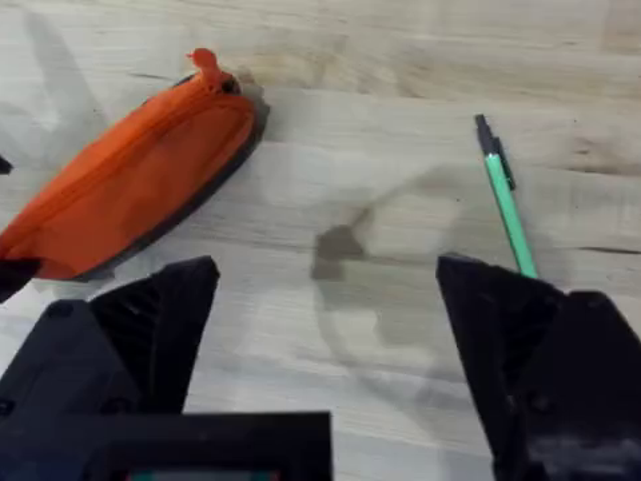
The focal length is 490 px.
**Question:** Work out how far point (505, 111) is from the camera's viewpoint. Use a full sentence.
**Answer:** Looking through the camera, point (505, 111) is about 381 mm away.

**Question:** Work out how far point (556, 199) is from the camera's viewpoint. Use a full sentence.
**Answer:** Looking through the camera, point (556, 199) is about 380 mm away.

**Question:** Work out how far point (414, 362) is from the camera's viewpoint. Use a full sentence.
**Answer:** Looking through the camera, point (414, 362) is about 404 mm away.

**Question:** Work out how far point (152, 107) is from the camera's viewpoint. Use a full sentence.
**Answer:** Looking through the camera, point (152, 107) is about 334 mm away.

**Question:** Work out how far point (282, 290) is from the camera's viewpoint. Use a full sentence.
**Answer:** Looking through the camera, point (282, 290) is about 416 mm away.

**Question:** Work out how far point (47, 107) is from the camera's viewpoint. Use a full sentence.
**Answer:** Looking through the camera, point (47, 107) is about 438 mm away.

